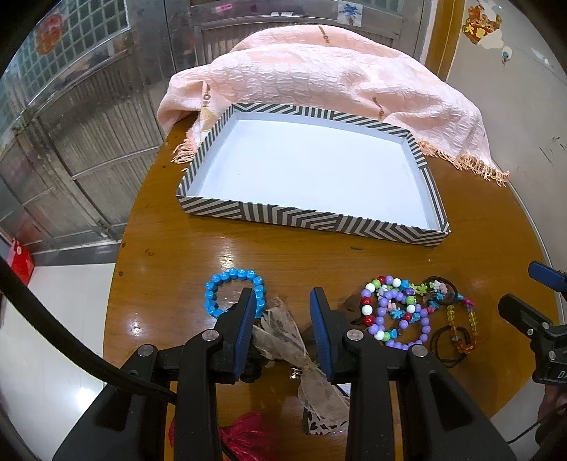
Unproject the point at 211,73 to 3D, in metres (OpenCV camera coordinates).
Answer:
(-0.129, -0.294, 0.290)

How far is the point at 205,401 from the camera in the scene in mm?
47

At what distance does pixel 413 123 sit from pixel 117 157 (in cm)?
105.4

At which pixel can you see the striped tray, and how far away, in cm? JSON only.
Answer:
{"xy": [302, 217], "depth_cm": 22.5}

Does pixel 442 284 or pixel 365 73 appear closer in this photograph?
pixel 442 284

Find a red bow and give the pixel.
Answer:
[243,428]

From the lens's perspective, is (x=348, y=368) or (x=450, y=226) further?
(x=450, y=226)

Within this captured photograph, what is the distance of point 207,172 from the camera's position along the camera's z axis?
28.5cm

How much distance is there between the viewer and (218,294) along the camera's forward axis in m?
0.206

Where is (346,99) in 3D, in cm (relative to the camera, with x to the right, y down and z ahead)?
(11.7, -26.1, 33.9)

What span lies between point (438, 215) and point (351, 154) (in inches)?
6.47

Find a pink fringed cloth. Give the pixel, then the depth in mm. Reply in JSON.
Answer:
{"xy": [319, 78], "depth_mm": 302}

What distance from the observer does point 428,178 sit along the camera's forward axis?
0.870ft

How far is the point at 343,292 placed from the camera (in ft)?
0.686

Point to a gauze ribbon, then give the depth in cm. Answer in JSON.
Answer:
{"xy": [284, 336], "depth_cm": 15.8}

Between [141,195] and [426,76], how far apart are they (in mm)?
648

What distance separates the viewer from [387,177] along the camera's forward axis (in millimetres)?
295

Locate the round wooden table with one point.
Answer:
(478, 220)

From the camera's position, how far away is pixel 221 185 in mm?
275

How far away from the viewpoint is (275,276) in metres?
0.218

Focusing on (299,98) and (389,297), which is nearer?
(389,297)

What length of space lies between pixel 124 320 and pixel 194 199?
0.162 m

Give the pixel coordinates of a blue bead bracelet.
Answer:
[233,273]
